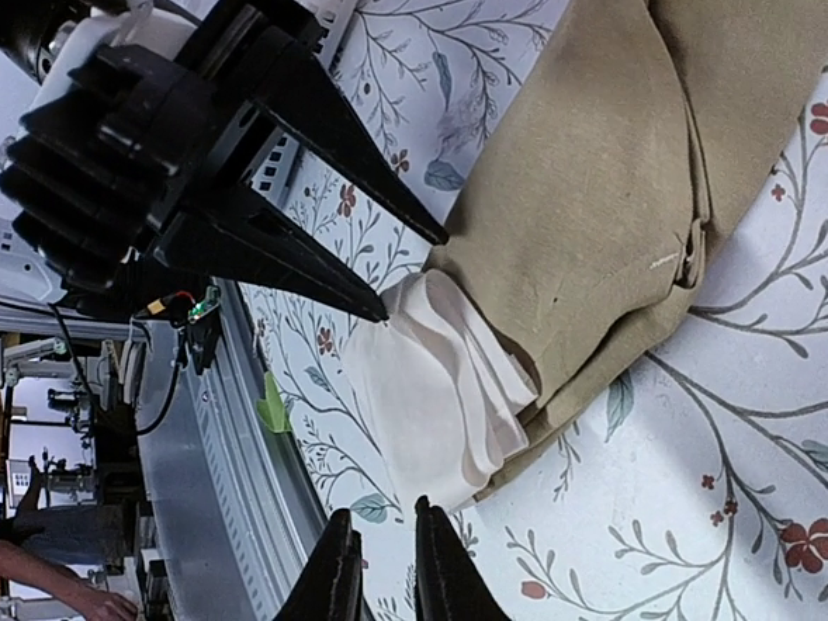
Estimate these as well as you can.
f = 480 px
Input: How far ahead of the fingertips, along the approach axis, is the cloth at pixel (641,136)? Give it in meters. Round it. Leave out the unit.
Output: 0.06
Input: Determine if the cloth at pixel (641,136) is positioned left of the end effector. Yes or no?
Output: No.
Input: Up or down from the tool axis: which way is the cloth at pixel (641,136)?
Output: up
